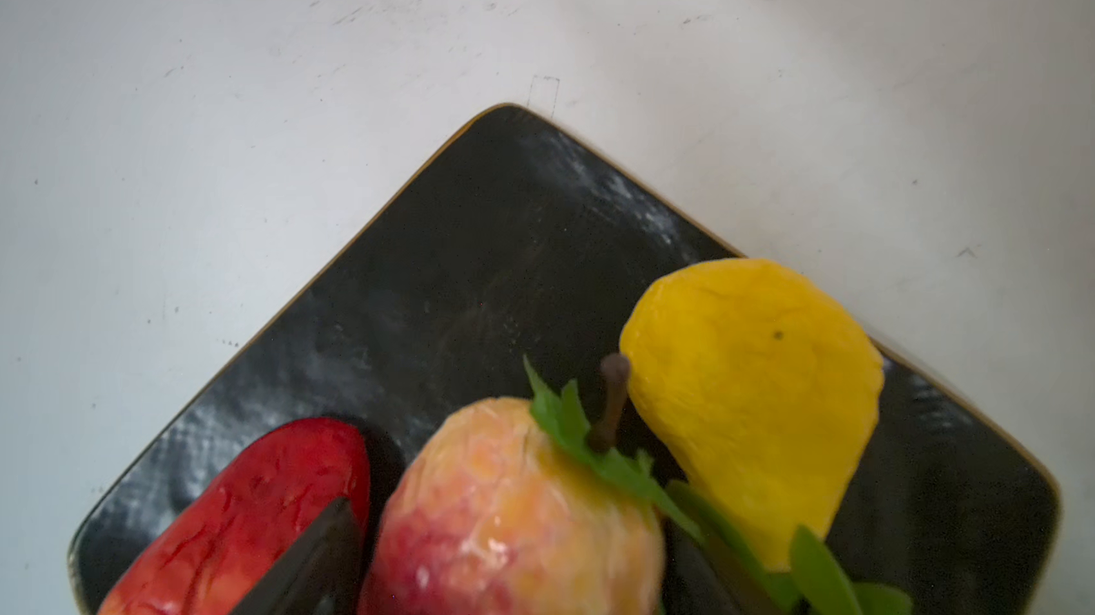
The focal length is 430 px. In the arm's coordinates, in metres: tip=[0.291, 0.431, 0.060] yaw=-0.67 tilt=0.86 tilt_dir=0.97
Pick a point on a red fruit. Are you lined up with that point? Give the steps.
Red fruit: at (249, 527)
Where the gripper would land if it went straight down: (500, 521)
Gap right in the picture ≈ -0.061 m
Gap up in the picture ≈ -0.002 m
Picture right, in the arm's axes = (cos(yaw), sin(yaw)) = (cos(-0.67), sin(-0.67)) = (0.784, -0.621)
Picture up, in the arm's axes = (-sin(yaw), cos(yaw)) = (0.621, 0.784)
Move = gap right × picture right + gap up × picture up = -0.061 × (0.784, -0.621) + (-0.002) × (0.621, 0.784) = (-0.049, 0.036) m
Target = tip + move = (0.291, 0.431) + (-0.049, 0.036) = (0.242, 0.467) m
Distance to move = √((-0.049)² + 0.036²) = 0.061 m
Lined up (within 0.02 m)? 0.061 ≥ 0.02, so no
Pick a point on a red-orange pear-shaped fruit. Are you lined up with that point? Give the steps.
Red-orange pear-shaped fruit: at (510, 553)
Where the gripper would land if it went straight down: (500, 521)
Gap right in the picture ≈ 0.003 m
Gap up in the picture ≈ -0.003 m
Picture right, in the arm's axes = (cos(yaw), sin(yaw)) = (cos(-0.67), sin(-0.67)) = (0.784, -0.621)
Picture up, in the arm's axes = (-sin(yaw), cos(yaw)) = (0.621, 0.784)
Move = gap right × picture right + gap up × picture up = 0.003 × (0.784, -0.621) + (-0.003) × (0.621, 0.784) = (0.000, -0.004) m
Target = tip + move = (0.291, 0.431) + (0.000, -0.004) = (0.291, 0.427) m
Distance to move = √(0.000² + (-0.004)²) = 0.004 m
Lined up (within 0.02 m)? 0.004 < 0.02, so yes
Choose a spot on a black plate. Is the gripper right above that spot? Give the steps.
Black plate: at (475, 274)
Where the gripper would land if it went straight down: (500, 521)
Gap right in the picture ≈ -0.011 m
Gap up in the picture ≈ 0.068 m
Picture right, in the arm's axes = (cos(yaw), sin(yaw)) = (cos(-0.67), sin(-0.67)) = (0.784, -0.621)
Picture up, in the arm's axes = (-sin(yaw), cos(yaw)) = (0.621, 0.784)
Move = gap right × picture right + gap up × picture up = -0.011 × (0.784, -0.621) + 0.068 × (0.621, 0.784) = (0.034, 0.060) m
Target = tip + move = (0.291, 0.431) + (0.034, 0.060) = (0.325, 0.491) m
Distance to move = √(0.034² + 0.060²) = 0.069 m
Lined up (within 0.02 m)? 0.069 ≥ 0.02, so no
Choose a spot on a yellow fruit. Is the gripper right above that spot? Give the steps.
Yellow fruit: at (758, 394)
Where the gripper would land if it went straight down: (500, 521)
Gap right in the picture ≈ 0.053 m
Gap up in the picture ≈ 0.023 m
Picture right, in the arm's axes = (cos(yaw), sin(yaw)) = (cos(-0.67), sin(-0.67)) = (0.784, -0.621)
Picture up, in the arm's axes = (-sin(yaw), cos(yaw)) = (0.621, 0.784)
Move = gap right × picture right + gap up × picture up = 0.053 × (0.784, -0.621) + 0.023 × (0.621, 0.784) = (0.056, -0.015) m
Target = tip + move = (0.291, 0.431) + (0.056, -0.015) = (0.347, 0.416) m
Distance to move = √(0.056² + (-0.015)²) = 0.058 m
Lined up (within 0.02 m)? 0.058 ≥ 0.02, so no
